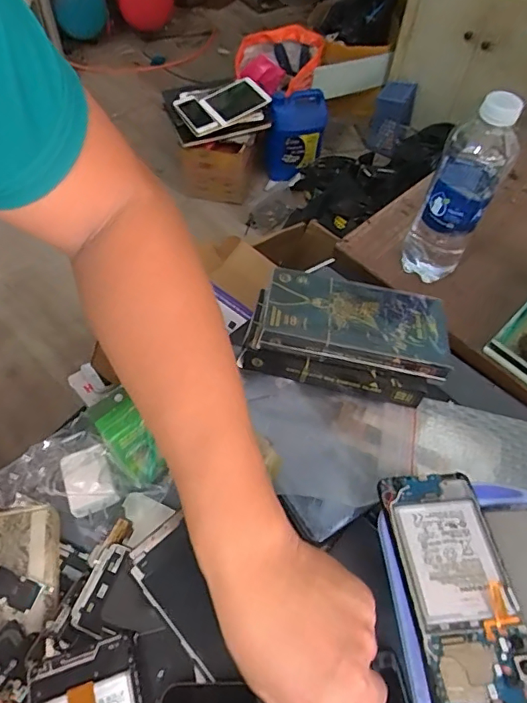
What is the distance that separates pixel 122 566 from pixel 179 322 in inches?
8.62

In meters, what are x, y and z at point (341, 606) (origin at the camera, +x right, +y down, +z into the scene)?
(0.047, 0.153, 0.305)

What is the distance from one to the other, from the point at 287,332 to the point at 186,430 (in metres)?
0.179

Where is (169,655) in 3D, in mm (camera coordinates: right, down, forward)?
(-69, 223, 370)

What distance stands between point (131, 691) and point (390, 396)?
12.63 inches

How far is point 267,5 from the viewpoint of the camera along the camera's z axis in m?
2.297

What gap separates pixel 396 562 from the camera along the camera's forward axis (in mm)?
365

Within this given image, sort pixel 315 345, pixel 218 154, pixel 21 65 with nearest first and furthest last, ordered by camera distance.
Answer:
pixel 21 65
pixel 315 345
pixel 218 154

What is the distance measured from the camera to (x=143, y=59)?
7.084 feet

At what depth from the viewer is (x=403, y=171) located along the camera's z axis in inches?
58.90

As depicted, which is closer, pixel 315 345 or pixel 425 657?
pixel 425 657

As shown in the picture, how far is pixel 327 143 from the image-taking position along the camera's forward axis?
1913 millimetres

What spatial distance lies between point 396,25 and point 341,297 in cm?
186.2

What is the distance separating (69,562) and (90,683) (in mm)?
100

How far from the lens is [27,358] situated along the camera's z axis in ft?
4.352

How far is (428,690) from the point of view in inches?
12.88

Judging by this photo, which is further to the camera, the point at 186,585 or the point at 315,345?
the point at 315,345

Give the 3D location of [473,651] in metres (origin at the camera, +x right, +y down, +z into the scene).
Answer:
(0.134, 0.192, 0.327)

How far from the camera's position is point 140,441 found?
39.0 cm

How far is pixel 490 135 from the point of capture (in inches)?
17.94

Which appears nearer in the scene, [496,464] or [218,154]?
[496,464]

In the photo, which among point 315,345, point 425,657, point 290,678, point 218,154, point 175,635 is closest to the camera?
point 290,678

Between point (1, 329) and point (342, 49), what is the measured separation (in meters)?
1.450
